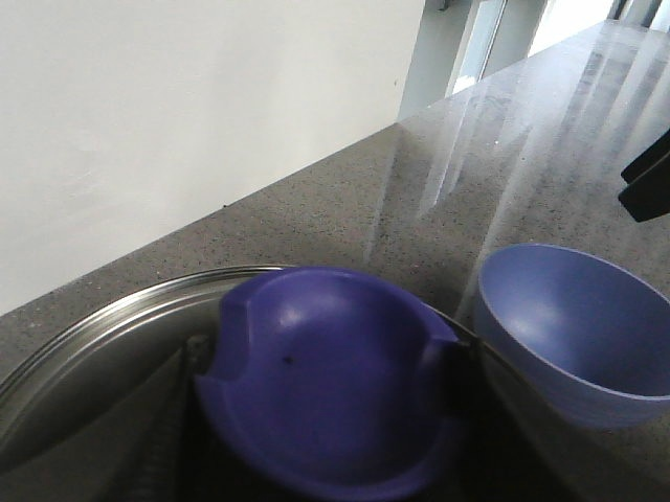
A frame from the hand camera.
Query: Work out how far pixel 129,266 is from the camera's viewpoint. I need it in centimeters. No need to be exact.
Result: 40 cm
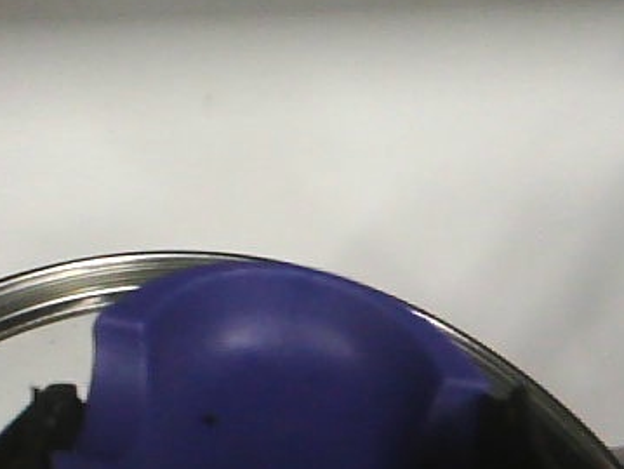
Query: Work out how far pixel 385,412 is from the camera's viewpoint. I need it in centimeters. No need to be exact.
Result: 12 cm
